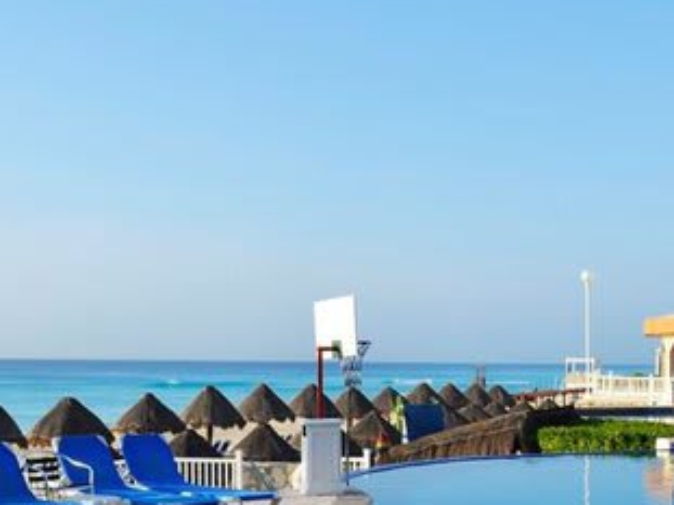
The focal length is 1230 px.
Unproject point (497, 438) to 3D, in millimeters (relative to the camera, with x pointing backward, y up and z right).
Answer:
(-19853, -3045, 2624)

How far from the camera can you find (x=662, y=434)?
20011 millimetres

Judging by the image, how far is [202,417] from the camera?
74.2ft

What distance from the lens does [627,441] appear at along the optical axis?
19775 mm

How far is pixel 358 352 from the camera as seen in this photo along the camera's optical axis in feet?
43.6

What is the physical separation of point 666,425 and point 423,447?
4.37 metres

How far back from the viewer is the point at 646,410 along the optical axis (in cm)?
3053

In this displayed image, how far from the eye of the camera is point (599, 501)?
13991 millimetres

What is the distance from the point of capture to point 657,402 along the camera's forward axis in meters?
31.5

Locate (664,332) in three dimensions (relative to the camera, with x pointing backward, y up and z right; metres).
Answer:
(-36.39, -2.41, 9.84)

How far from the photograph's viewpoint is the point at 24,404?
78477 mm

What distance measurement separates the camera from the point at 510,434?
1983 cm

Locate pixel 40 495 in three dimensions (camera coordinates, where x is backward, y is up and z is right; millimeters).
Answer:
(-10570, -2079, -2532)
